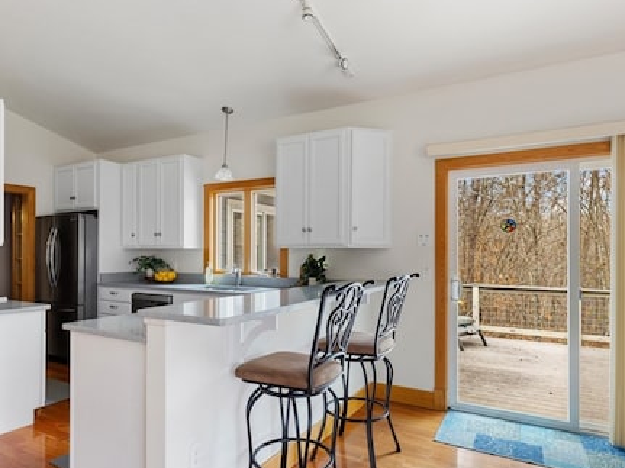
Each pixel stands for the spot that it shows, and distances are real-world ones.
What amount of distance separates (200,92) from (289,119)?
88 cm

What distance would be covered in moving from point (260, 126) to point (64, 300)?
2.91 metres

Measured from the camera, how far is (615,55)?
3.04m

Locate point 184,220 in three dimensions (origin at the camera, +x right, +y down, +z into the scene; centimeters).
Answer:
(-141, -14, 455)

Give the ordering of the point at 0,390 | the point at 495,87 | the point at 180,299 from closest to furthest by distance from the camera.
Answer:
1. the point at 0,390
2. the point at 495,87
3. the point at 180,299

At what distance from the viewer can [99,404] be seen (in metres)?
1.83

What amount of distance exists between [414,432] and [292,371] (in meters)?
1.70

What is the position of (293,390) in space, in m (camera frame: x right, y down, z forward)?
(-0.09, 0.70, 1.84)

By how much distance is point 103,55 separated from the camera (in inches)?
140

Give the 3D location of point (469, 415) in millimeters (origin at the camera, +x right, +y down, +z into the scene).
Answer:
(1243, 1454, 3365)

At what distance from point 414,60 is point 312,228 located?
1517 millimetres

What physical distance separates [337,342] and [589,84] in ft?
8.64

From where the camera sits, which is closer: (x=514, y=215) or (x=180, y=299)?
(x=514, y=215)

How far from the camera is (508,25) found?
2829mm

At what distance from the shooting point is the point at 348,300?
1940mm

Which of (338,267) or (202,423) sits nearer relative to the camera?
(202,423)

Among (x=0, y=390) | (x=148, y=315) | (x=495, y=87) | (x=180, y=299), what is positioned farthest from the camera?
(x=180, y=299)

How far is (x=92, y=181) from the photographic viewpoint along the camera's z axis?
4717 millimetres

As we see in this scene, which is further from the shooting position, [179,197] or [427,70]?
[179,197]

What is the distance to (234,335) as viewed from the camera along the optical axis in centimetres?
202

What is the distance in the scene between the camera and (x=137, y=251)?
5.15 meters

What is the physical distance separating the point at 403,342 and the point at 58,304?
12.4ft

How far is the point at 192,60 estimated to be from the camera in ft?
11.5
